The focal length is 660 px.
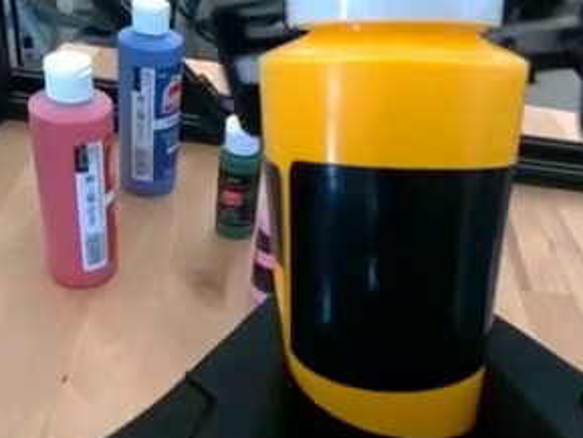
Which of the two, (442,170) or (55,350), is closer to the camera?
(442,170)

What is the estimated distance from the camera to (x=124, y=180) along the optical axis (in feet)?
1.856

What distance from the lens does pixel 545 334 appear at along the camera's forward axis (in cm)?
49.6

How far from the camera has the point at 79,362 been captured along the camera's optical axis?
1.371 feet

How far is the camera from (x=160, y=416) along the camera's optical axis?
0.066m

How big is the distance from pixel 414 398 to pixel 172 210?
1.622ft

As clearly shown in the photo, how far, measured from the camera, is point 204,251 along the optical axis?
20.45 inches

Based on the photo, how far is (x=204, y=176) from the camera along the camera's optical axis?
0.603 metres

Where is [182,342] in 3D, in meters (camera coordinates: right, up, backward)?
(-0.073, -0.082, -0.442)

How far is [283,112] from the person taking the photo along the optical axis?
76 millimetres

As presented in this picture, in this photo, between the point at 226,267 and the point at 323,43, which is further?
the point at 226,267

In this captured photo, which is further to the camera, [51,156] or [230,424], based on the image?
[51,156]

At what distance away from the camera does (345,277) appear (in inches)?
2.97

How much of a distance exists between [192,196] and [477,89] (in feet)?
1.701

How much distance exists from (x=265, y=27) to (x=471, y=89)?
17.6 cm

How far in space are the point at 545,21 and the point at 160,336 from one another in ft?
1.053

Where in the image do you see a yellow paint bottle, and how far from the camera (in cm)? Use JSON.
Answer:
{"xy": [390, 239], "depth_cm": 7.3}

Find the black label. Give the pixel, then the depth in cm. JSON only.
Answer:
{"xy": [396, 279], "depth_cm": 7.4}

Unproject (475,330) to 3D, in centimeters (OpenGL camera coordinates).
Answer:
(2.2, -1.3, -7.8)
